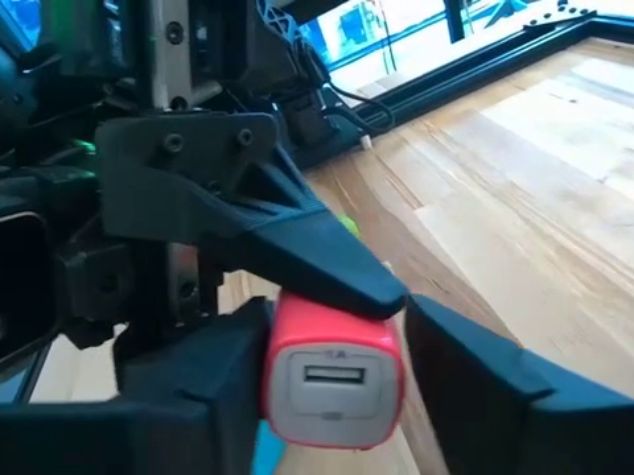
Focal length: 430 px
Check whether the width of the red USB charger is under 1.3 cm. Answer yes or no. no
How far is the red USB charger from where the picture was taken in centimetres? A rough figure will do. 8 cm
